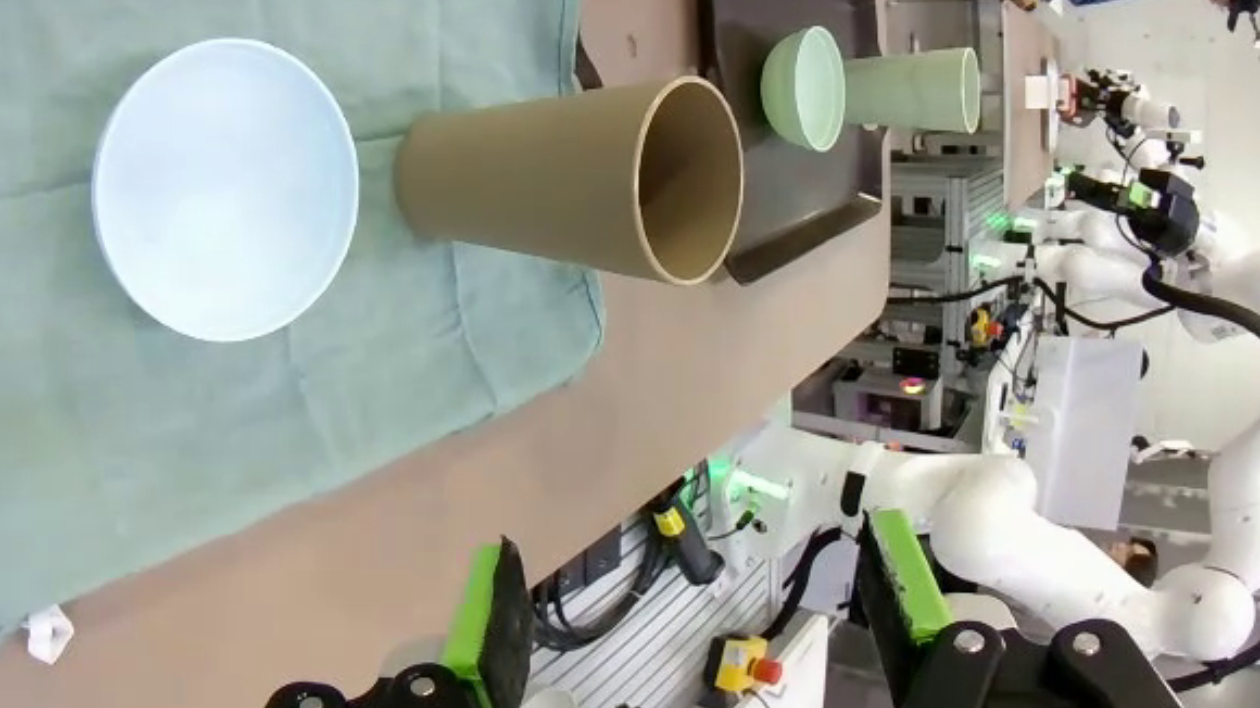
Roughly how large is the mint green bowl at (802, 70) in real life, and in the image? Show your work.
Physical size ~ 10.8 cm
Opposite edges: (802, 31), (802, 146)
Size in pixels = 146 - 31 = 115 px
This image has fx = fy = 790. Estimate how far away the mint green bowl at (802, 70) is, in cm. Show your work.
Distance = focal length * physical size / size in pixels = 790 * 10.8 / 115 = 74.2 cm
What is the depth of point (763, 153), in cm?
74.6
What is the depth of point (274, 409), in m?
0.351
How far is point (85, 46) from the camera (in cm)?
24.6
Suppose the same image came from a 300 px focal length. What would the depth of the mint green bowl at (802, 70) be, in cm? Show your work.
Distance = focal length * physical size / size in pixels = 300 * 10.8 / 115 = 28.2 cm
